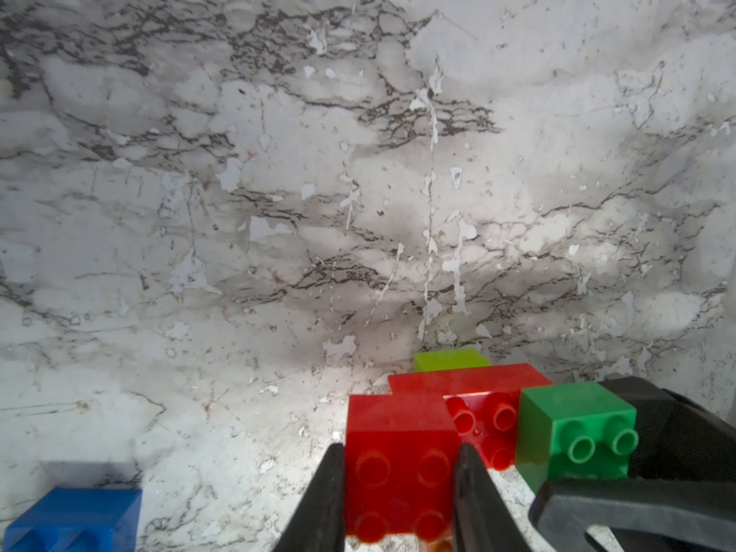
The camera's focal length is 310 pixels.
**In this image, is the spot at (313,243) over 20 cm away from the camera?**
no

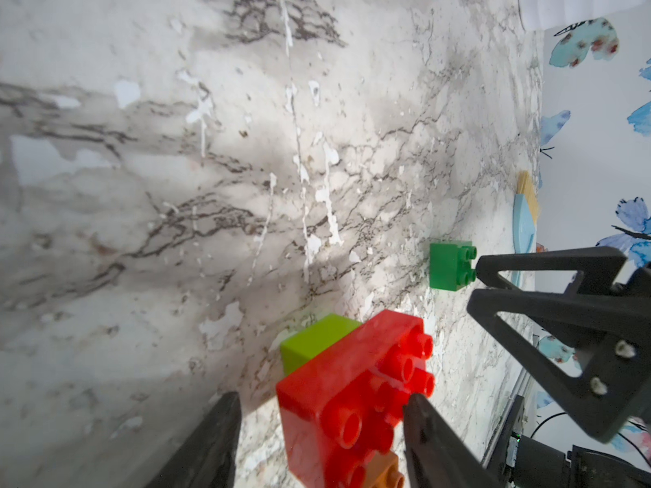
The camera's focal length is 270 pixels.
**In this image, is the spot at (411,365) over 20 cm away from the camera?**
no

